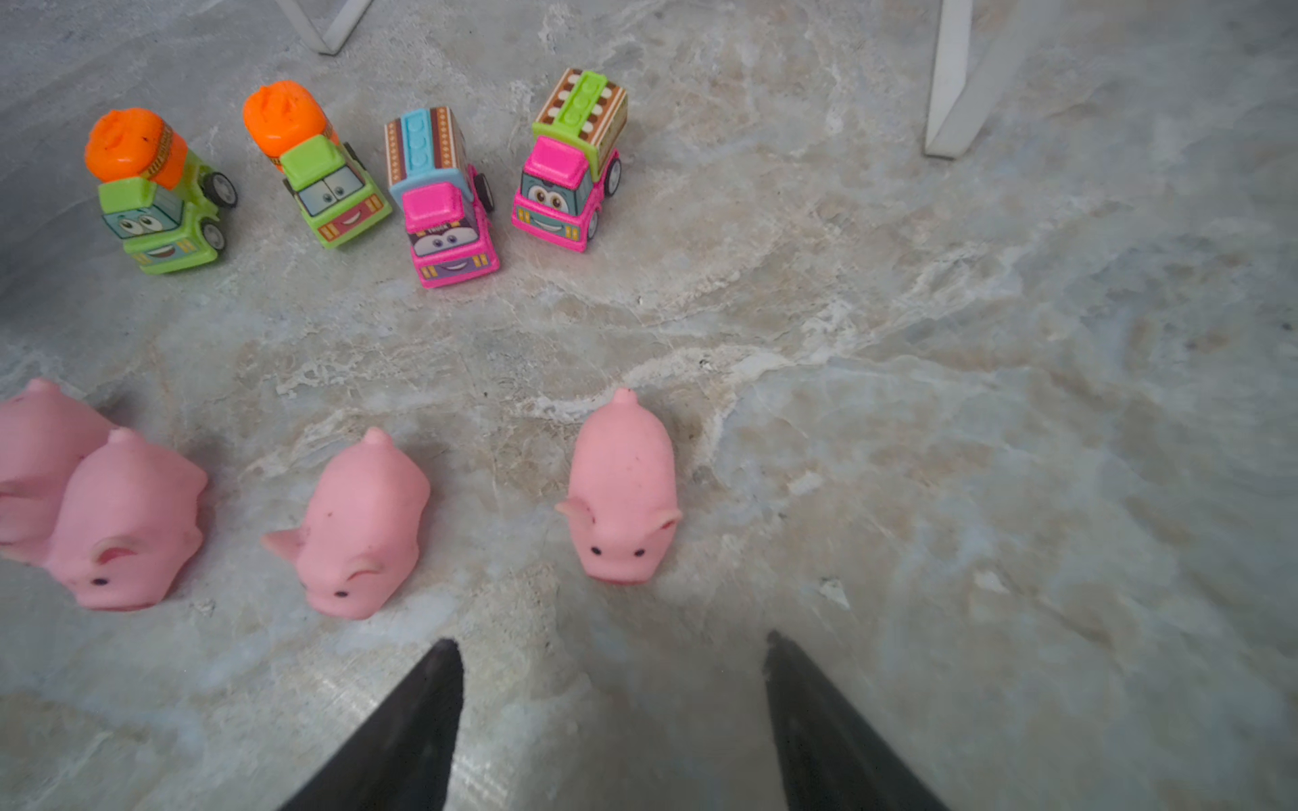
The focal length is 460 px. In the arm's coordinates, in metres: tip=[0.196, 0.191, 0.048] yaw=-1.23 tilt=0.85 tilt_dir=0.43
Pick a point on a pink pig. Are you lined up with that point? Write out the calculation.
Pink pig: pixel (353, 545)
Where the gripper would land if it went straight down: (622, 645)
Gap right in the picture ≈ -0.071 m
Gap up in the picture ≈ 0.025 m
Picture right, in the arm's axes = (cos(yaw), sin(yaw)) = (cos(-1.23), sin(-1.23)) = (0.334, -0.942)
Picture up, in the arm's axes = (-sin(yaw), cos(yaw)) = (0.942, 0.334)
Move = gap right × picture right + gap up × picture up = -0.071 × (0.334, -0.942) + 0.025 × (0.942, 0.334) = (0.000, 0.075) m
Goal = tip + move = (0.196, 0.191) + (0.000, 0.075) = (0.196, 0.266) m
Distance to move = √(0.000² + 0.075²) = 0.075 m
Lined up (within 0.02 m)? 0.075 ≥ 0.02, so no
